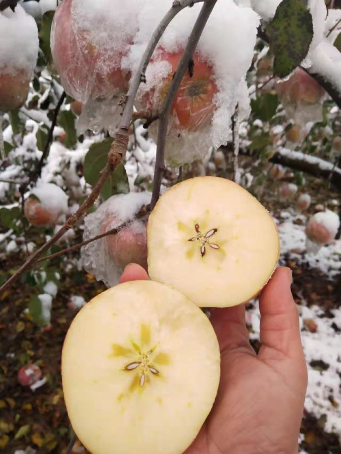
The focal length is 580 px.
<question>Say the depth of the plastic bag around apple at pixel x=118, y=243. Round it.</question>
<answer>Its depth is about 22 in.</answer>
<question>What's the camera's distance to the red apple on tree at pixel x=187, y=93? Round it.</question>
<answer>20 in.</answer>
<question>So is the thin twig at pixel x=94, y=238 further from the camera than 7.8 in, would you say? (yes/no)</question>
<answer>yes</answer>
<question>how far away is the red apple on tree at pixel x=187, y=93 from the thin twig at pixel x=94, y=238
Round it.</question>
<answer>About 6 in.</answer>
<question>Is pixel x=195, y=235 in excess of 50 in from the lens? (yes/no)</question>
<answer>no</answer>
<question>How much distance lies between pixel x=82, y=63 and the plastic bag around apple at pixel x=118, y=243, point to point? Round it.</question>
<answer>Somewhere around 7 in.</answer>
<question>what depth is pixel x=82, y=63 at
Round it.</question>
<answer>Roughly 20 in.</answer>
